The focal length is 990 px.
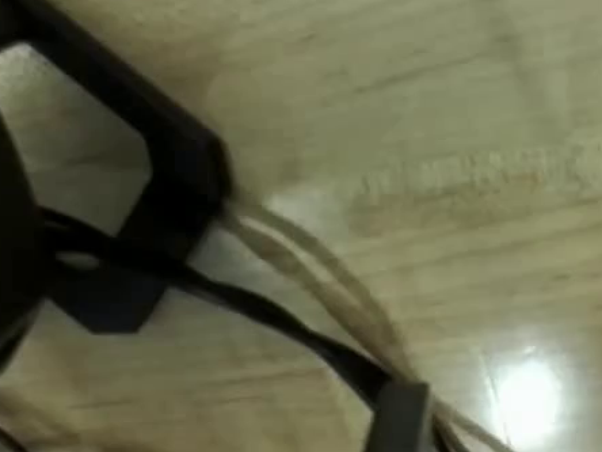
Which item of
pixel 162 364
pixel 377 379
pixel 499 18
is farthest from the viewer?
pixel 162 364

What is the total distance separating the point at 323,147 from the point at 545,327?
65 mm

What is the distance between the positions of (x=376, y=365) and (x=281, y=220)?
0.133ft

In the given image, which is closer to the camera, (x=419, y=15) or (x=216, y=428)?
(x=419, y=15)

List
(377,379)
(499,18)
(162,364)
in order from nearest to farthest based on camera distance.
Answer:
(499,18) → (377,379) → (162,364)

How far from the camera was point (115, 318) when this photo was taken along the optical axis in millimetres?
262

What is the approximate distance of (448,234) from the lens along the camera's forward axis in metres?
0.222

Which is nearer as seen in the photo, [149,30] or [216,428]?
[149,30]

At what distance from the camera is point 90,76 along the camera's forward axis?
24.2 cm

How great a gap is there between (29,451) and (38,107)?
99 mm

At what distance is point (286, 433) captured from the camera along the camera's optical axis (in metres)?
0.257

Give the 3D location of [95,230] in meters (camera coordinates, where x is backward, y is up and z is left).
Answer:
(-0.253, -0.002, 0.047)

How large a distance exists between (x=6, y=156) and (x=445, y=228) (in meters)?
0.089

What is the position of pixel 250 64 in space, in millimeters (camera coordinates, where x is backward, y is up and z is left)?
(-233, 36, 10)

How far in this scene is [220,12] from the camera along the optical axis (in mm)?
232

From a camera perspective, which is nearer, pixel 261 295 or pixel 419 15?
pixel 419 15

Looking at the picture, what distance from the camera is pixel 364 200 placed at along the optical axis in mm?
229

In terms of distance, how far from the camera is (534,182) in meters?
0.212

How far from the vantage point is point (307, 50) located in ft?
0.742

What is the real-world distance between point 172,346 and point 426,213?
7.8 cm

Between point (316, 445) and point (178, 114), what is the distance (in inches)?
3.44

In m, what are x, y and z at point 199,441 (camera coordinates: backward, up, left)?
(-0.270, -0.057, 0.026)

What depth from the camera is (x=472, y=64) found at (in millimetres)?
210
